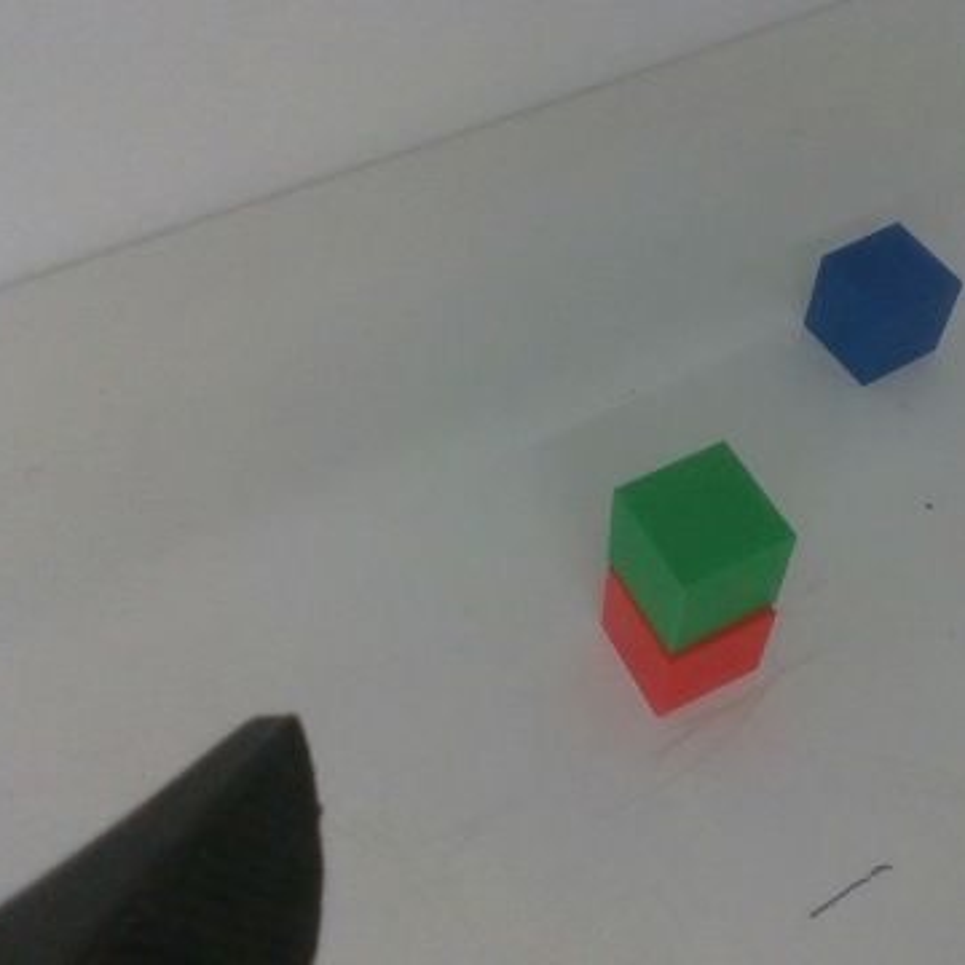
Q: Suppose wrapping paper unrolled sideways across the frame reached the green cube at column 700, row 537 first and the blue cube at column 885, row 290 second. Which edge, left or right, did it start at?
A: left
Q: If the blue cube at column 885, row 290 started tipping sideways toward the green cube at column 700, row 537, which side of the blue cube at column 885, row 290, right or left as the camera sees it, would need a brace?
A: left
